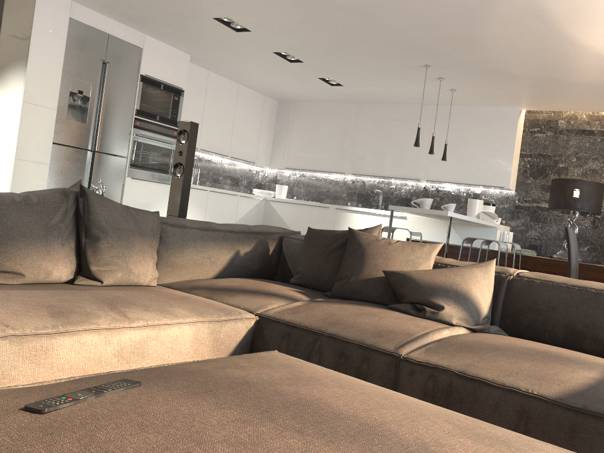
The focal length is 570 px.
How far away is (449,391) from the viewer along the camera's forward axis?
5.50ft

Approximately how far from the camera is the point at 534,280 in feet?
7.66

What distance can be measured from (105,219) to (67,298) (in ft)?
1.47

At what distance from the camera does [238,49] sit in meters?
6.24

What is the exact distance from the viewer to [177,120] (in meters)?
6.77

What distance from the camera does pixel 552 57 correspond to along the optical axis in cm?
489

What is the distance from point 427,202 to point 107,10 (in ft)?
11.9

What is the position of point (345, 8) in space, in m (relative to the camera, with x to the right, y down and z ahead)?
(0.36, -1.76, 4.55)

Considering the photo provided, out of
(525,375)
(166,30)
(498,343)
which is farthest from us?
(166,30)

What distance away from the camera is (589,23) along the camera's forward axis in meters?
4.04

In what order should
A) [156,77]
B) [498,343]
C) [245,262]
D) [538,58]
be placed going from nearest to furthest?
[498,343], [245,262], [538,58], [156,77]

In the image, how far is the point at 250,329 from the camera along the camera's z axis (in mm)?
2214

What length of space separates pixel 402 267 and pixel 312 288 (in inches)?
20.0

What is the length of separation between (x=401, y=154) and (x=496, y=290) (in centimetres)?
543

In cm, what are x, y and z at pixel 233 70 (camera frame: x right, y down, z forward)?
(-86, -197, 725)

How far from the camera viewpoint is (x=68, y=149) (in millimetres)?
5644

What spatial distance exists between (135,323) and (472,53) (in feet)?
14.2

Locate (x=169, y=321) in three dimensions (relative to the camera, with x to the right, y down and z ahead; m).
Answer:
(-0.44, 0.32, 1.95)

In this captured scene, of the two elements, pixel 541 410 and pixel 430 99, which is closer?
pixel 541 410

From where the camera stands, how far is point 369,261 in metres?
2.62

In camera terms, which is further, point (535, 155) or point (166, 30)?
point (535, 155)

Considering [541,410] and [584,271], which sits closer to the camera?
[541,410]

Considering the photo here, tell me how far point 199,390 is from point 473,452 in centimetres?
51
